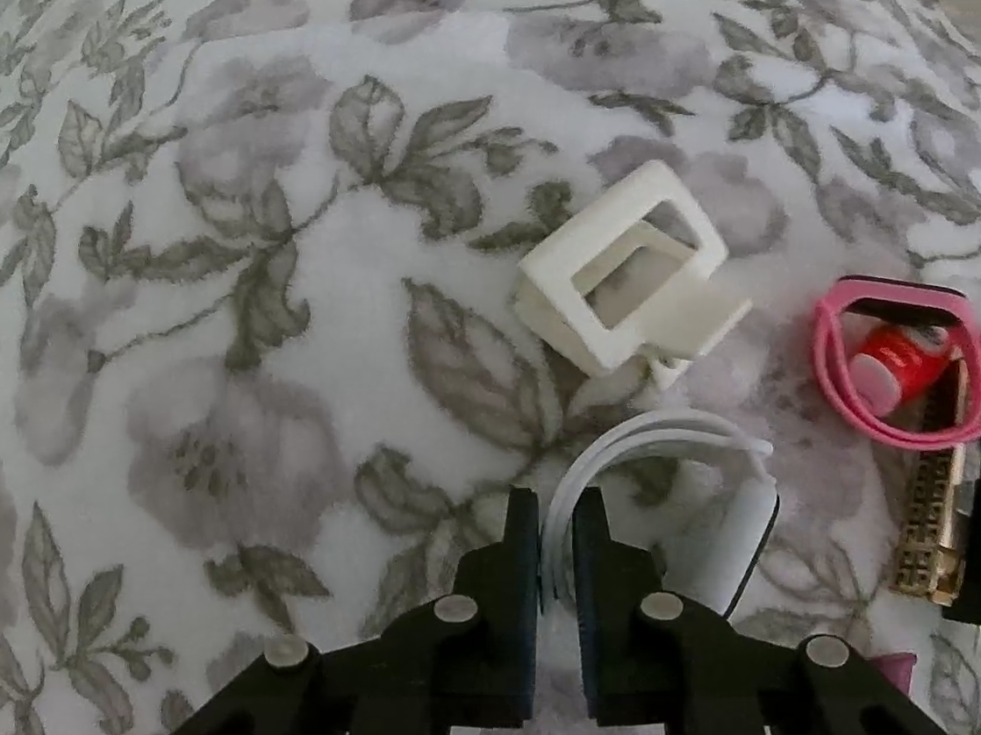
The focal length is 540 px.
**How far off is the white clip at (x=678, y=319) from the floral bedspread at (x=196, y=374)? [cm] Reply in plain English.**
Just about 13.8 cm.

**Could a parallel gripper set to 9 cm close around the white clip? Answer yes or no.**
Yes

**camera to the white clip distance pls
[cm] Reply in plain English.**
Roughly 13.2 cm.

